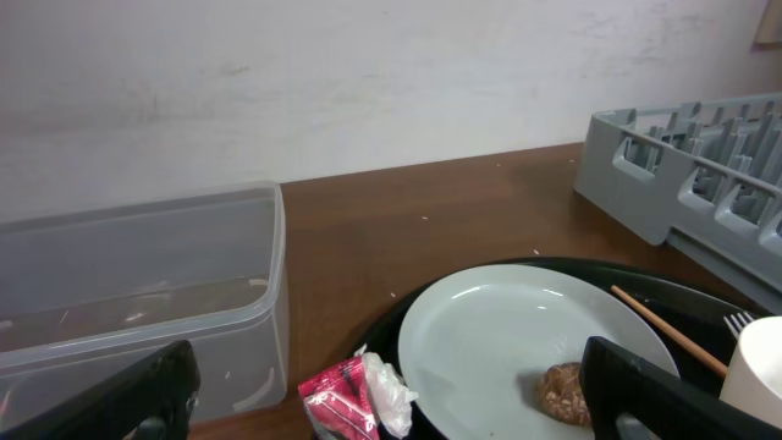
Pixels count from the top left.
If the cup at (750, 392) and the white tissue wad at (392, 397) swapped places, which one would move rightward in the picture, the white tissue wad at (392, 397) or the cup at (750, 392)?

The white tissue wad.

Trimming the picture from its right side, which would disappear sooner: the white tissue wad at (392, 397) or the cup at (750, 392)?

The cup.

